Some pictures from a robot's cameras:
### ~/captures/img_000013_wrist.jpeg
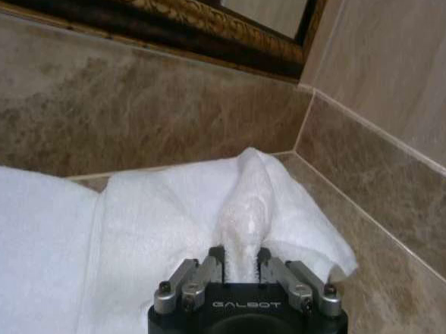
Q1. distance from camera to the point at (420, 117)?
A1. 42.0 centimetres

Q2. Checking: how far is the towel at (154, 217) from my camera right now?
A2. 21.3 centimetres

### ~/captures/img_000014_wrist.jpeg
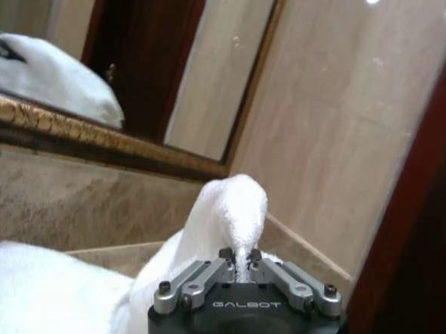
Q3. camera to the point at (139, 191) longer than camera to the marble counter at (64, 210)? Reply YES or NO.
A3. YES

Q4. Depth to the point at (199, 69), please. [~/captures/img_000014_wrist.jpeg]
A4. 92.9 centimetres

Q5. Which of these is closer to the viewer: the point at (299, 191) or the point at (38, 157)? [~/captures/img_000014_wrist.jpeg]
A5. the point at (38, 157)

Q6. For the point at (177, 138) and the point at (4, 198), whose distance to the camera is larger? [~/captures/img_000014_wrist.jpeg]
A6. the point at (177, 138)

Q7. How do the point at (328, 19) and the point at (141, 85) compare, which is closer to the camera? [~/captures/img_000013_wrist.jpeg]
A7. the point at (141, 85)

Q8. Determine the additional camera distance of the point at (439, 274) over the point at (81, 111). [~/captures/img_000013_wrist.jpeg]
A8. 12.9 centimetres

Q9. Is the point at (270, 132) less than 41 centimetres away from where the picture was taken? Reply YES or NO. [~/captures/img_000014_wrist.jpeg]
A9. NO

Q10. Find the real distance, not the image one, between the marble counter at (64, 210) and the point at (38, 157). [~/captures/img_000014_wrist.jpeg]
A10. 7.6 centimetres

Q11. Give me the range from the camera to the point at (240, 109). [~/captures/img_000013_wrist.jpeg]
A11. 41.2 centimetres

